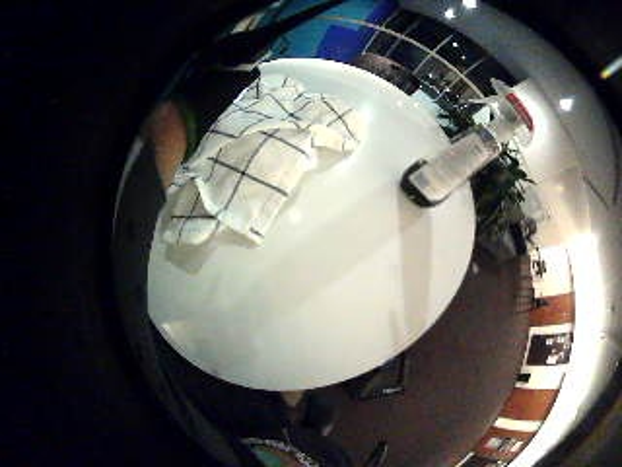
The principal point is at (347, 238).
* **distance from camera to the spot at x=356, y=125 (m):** 0.199
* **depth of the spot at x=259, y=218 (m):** 0.136
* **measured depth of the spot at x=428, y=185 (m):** 0.168
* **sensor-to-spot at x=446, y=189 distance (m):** 0.162
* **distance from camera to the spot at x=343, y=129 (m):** 0.187
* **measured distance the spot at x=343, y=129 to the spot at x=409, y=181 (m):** 0.125
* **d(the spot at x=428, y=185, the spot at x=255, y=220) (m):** 0.207
